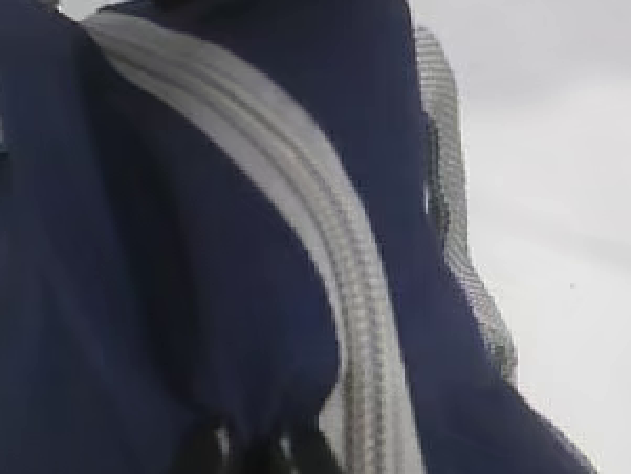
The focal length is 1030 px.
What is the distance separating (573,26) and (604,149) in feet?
0.201

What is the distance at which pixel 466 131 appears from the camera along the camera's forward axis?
45.3 cm

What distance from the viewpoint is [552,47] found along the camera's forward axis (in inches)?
18.74

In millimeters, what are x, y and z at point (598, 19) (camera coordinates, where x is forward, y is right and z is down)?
(486, 129, -100)

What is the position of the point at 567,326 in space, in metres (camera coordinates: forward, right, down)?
(0.433, 0.102, 0.036)

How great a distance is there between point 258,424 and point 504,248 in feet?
1.109

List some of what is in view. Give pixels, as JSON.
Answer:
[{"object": "zipper", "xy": [298, 225]}]

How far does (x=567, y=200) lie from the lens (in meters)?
0.452

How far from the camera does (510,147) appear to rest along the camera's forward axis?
45.4 cm

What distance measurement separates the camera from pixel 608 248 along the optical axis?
1.474 ft

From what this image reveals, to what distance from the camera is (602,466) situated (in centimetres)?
41.7

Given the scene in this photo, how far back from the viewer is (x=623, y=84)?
47.8 cm

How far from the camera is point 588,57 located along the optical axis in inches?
18.83

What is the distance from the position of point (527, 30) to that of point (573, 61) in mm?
25
